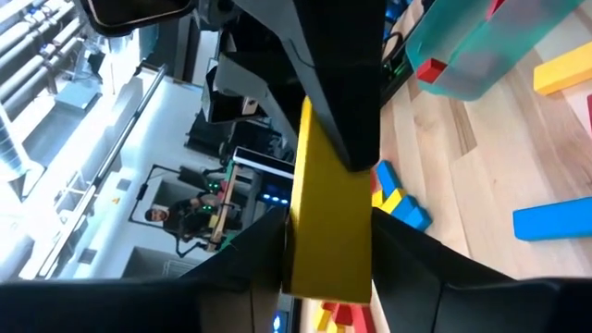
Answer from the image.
### Suppose the blue block @ (560, 220) leans over sideways onto the small yellow oblong wooden block @ (391, 203). Which side of the blue block @ (560, 220) should be propped, left or right, camera's view?
left

### If the blue block @ (560, 220) is ranked as more distant from the camera than the solid red block @ (432, 67), is that ranking correct or wrong?
wrong

### If a robot that mixes up left and right were told to grab the one on the left in this view, which of the small yellow oblong wooden block @ (391, 203) or the blue block @ (560, 220) would it grab?
the blue block

